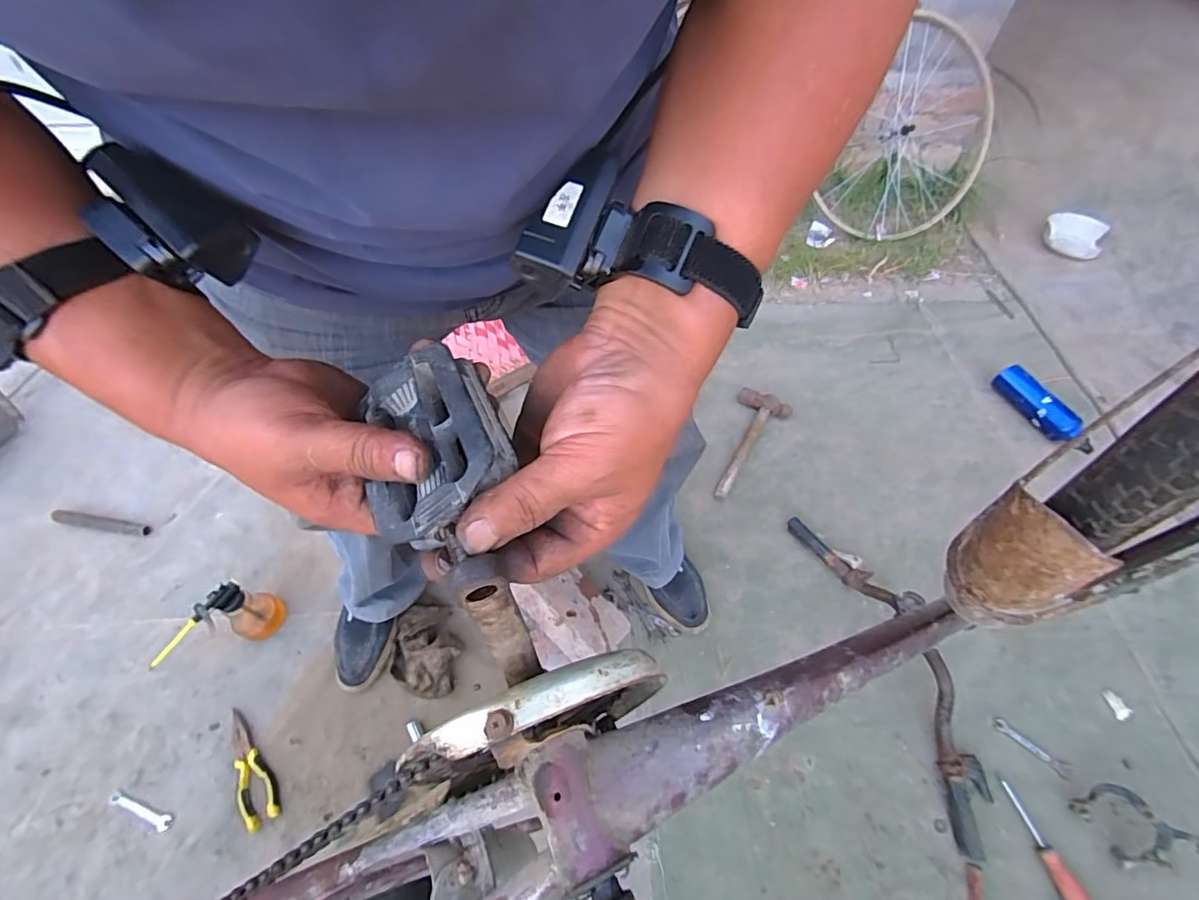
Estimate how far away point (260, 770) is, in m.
0.82
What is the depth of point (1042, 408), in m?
1.13
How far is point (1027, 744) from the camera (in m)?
0.80
